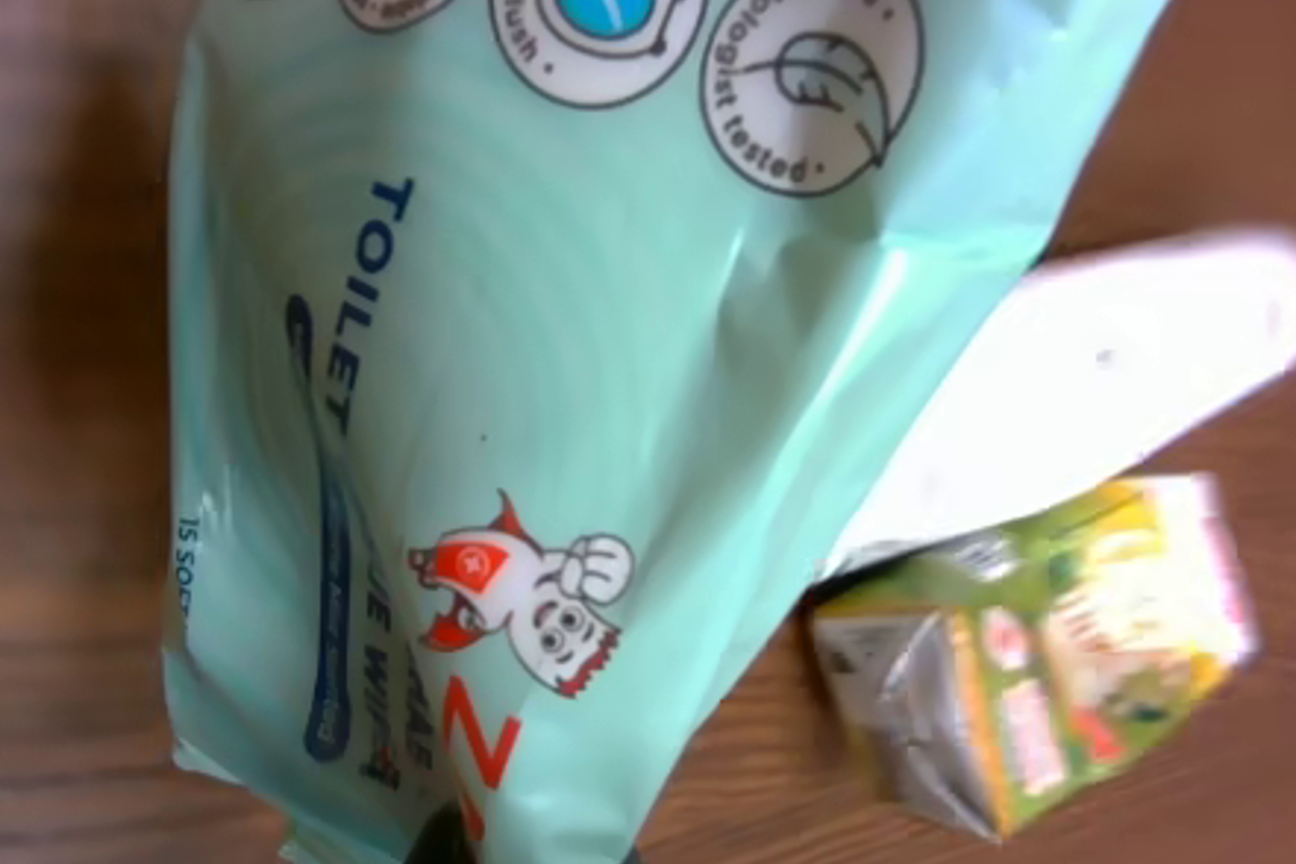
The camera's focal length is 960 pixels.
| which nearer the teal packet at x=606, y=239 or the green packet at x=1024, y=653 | the teal packet |
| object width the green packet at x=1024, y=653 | 2.5 inches |
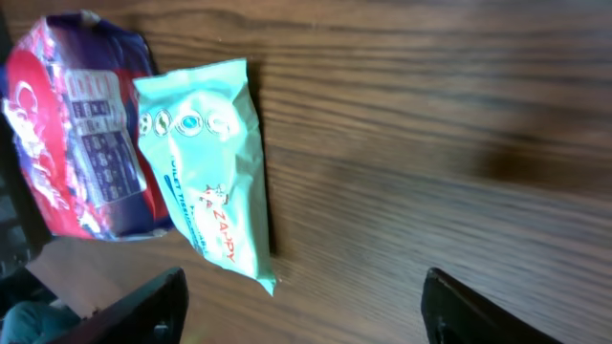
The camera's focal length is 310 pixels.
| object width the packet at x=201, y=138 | 2.2 inches |
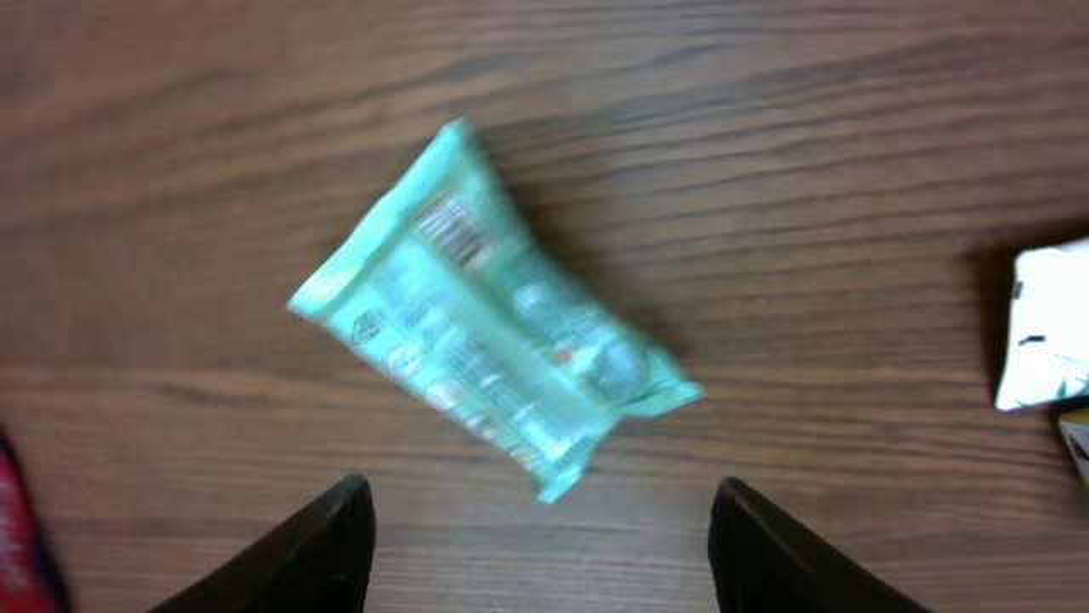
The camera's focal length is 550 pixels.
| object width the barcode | 0.6 inches |
